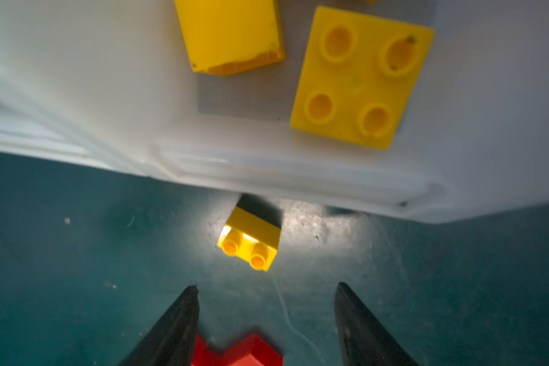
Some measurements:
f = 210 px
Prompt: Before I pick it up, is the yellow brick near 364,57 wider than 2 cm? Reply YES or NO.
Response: YES

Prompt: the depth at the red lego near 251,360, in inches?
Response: approximately 6.1 in

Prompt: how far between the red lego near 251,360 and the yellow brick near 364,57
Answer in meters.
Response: approximately 0.184 m

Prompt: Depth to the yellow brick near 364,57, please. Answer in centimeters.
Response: approximately 6.4 cm

